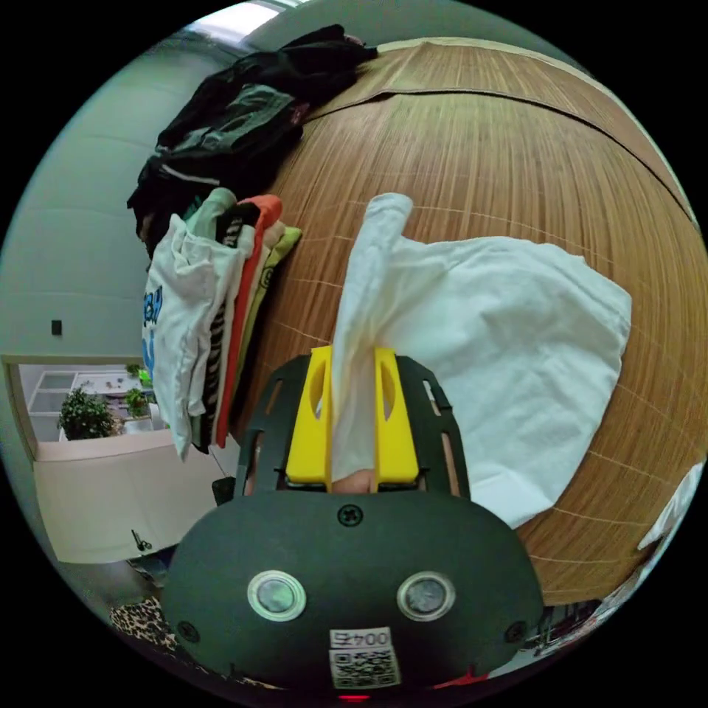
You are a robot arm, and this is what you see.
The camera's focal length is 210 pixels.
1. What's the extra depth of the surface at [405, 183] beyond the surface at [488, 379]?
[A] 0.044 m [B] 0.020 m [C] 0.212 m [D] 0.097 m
[A]
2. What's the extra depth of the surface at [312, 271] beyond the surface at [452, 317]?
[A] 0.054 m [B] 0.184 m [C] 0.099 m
[C]
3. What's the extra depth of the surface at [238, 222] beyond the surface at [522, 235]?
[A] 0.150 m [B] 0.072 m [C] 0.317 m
[B]
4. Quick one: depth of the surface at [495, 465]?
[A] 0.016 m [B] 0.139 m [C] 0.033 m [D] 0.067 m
[B]
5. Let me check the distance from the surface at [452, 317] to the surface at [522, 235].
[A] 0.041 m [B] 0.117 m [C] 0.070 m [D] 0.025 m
[B]
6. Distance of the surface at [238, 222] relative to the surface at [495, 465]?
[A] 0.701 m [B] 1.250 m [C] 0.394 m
[C]
